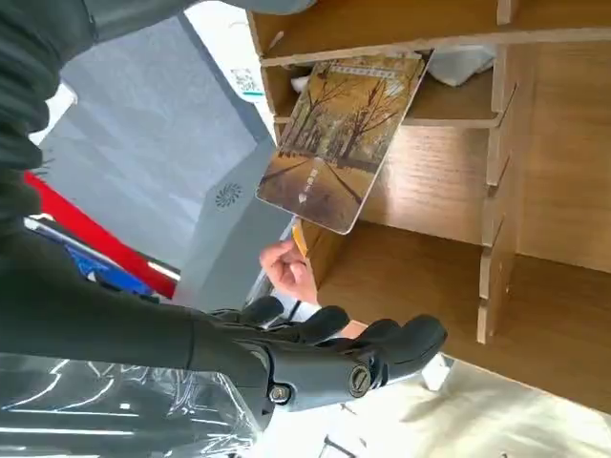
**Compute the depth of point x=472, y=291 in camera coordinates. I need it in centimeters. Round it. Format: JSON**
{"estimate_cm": 20}

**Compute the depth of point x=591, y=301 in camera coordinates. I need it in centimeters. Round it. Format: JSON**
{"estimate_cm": 18}

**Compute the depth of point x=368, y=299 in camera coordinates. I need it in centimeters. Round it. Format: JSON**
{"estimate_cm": 22}

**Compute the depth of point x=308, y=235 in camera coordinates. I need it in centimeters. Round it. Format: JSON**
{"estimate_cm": 22}

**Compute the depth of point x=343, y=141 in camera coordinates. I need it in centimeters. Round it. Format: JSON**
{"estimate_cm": 15}

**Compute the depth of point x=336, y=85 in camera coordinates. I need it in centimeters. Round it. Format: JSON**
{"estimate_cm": 16}

